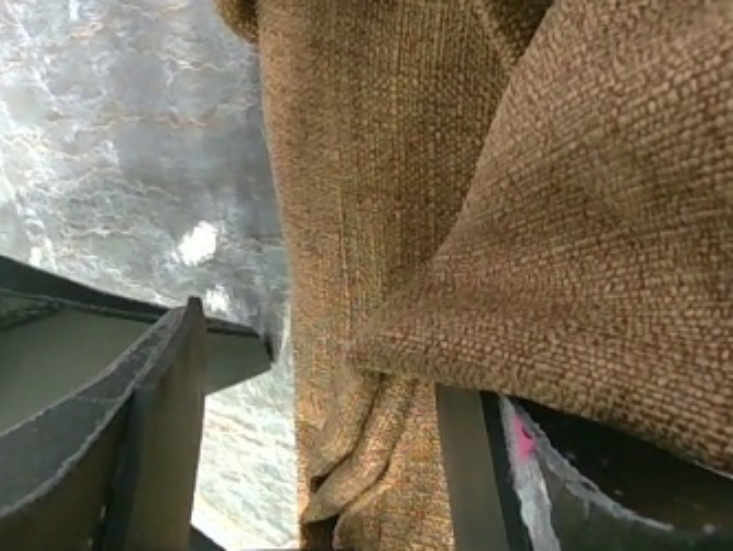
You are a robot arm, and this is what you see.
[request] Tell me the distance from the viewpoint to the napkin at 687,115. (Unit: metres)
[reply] ~0.086m
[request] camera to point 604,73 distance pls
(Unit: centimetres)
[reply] ~9.4cm
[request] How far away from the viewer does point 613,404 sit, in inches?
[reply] ~3.8in
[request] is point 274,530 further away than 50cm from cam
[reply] no
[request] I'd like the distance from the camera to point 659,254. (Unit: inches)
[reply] ~3.9in
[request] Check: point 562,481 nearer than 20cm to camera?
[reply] yes
